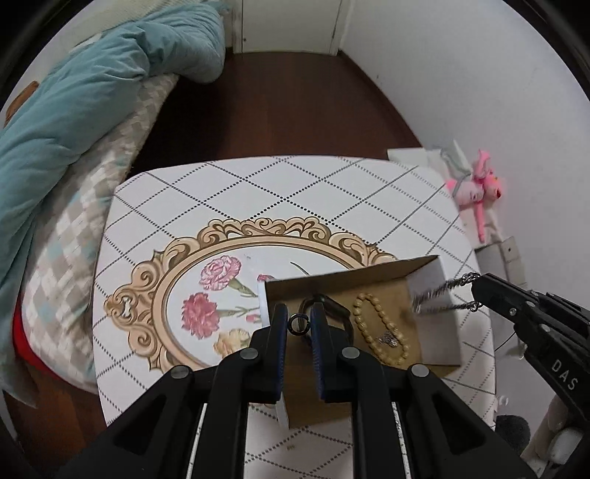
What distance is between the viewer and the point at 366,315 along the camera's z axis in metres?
0.235

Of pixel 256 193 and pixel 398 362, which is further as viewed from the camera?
pixel 256 193

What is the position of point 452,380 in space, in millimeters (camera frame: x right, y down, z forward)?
(209, 174, 213)

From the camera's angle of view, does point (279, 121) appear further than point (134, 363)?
Yes

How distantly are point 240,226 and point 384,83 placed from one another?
4.753 ft

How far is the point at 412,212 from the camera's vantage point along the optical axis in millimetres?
300

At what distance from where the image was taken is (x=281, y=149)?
90.5 centimetres

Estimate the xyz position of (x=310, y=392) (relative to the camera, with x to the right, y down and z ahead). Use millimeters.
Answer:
(13, 139, 190)

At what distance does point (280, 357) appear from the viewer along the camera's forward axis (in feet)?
0.267

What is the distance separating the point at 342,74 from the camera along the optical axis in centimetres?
130.9

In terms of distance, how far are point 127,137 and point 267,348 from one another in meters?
0.469

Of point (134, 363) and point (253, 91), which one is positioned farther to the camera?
point (253, 91)

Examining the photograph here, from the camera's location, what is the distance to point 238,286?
23.4 centimetres

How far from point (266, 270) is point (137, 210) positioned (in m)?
0.201

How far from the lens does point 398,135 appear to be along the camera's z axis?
42.05 inches

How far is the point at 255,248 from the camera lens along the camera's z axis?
9.92 inches

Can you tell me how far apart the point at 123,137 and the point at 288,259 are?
401mm

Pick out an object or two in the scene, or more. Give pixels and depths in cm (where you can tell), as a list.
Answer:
- dark band [341,311]
- cardboard box [435,324]: 20.2 cm
- counter [177,199]: 26.4 cm
- small dark metal ring [298,324]
- silver chain [443,295]
